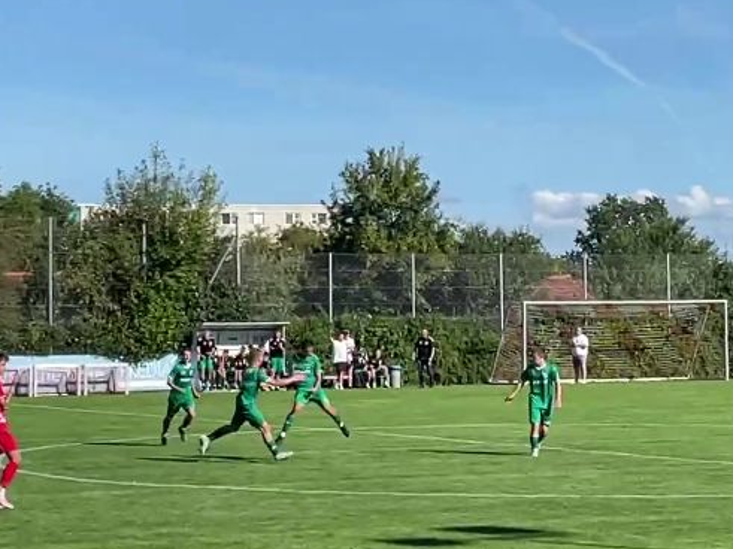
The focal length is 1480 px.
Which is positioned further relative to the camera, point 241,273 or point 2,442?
point 241,273

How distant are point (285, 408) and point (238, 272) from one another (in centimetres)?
1833

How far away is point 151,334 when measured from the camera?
49758 millimetres

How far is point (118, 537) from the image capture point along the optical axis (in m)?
14.1

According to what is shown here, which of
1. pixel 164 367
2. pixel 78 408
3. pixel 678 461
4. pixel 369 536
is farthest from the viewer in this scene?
pixel 164 367

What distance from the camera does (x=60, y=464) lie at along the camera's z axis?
21.6 m

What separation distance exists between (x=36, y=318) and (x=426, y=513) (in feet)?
119

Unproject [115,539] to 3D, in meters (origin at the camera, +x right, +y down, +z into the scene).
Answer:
(-2.39, 2.53, 14.03)

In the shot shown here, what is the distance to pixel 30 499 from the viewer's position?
56.9 ft

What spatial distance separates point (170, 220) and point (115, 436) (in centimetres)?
2702

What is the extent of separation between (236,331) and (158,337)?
280 cm

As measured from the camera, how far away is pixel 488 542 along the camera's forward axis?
13893 mm

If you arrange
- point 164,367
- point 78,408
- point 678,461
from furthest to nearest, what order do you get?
point 164,367, point 78,408, point 678,461

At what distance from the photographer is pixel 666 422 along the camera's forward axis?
1172 inches

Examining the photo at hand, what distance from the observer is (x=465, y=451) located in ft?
77.9

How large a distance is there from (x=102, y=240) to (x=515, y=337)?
15.5 metres

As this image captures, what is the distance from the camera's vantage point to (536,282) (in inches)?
2244

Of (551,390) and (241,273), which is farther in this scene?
(241,273)

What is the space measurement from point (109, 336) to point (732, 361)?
23779 millimetres

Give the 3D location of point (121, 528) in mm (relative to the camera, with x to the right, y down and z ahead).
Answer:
(-2449, 2547, 14703)

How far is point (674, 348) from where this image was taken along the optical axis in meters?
54.6

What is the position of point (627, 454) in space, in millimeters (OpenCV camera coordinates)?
(4020, 2769, 22832)
